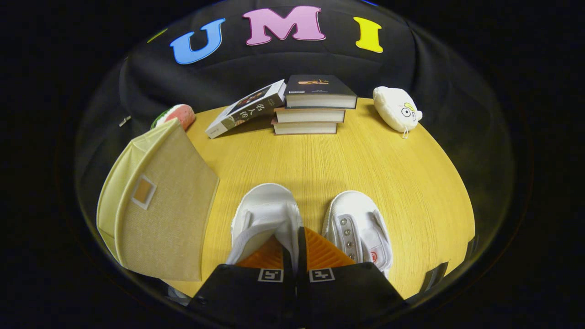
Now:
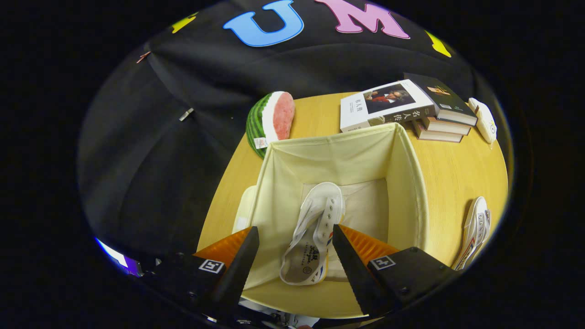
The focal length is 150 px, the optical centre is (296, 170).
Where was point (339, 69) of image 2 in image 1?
[238, 81]
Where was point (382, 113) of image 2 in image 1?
[232, 113]
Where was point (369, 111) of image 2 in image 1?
[228, 114]
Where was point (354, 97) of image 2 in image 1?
[231, 104]
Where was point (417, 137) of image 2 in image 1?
[274, 133]
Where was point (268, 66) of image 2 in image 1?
[186, 81]
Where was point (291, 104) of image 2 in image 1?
[185, 114]
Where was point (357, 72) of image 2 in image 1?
[253, 83]
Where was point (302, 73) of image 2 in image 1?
[208, 87]
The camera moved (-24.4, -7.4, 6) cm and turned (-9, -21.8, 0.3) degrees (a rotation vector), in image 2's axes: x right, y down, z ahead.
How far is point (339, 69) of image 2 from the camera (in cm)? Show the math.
Same point in image 1: (238, 81)
Lens distortion: too large to triangulate
Estimated depth ≈ 46.5 cm
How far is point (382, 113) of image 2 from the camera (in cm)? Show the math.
Same point in image 1: (232, 113)
Lens distortion: too large to triangulate
Estimated depth ≈ 29.5 cm
